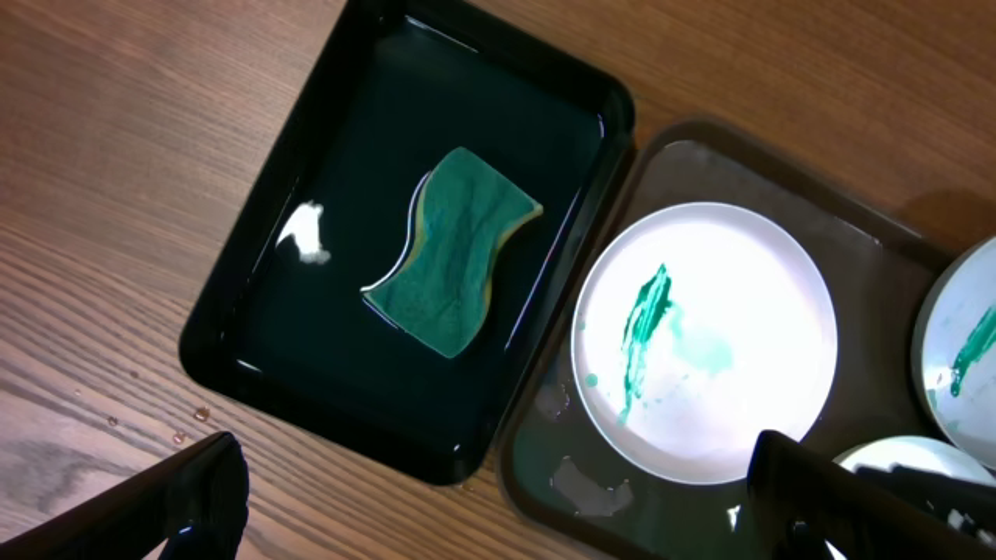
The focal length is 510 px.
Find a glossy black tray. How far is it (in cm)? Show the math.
Location: (433, 80)
Opposite edges: (268, 161), (558, 304)
Size in pixels = √((558 − 268)² + (304 − 161)²) = 323 px
Real size ≈ 19.9 cm
Depth = focal length × real size / size in pixels = 510 × 19.9 / 323 = 31.4 cm
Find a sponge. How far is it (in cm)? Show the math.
Location: (433, 297)
Opposite edges: (409, 331), (498, 172)
Size in pixels = √((498 − 409)² + (331 − 172)²) = 182 px
Real size ≈ 10.9 cm
Depth = focal length × real size / size in pixels = 510 × 10.9 / 182 = 30.5 cm
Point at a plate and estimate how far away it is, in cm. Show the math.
Location: (704, 332)
Opposite edges: (589, 417), (814, 265)
Size in pixels = √((814 − 589)² + (417 − 265)²) = 272 px
Real size ≈ 18.2 cm
Depth = focal length × real size / size in pixels = 510 × 18.2 / 272 = 34.1 cm
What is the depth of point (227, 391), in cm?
29.7
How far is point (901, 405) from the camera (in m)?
0.364
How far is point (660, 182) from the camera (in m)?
0.350
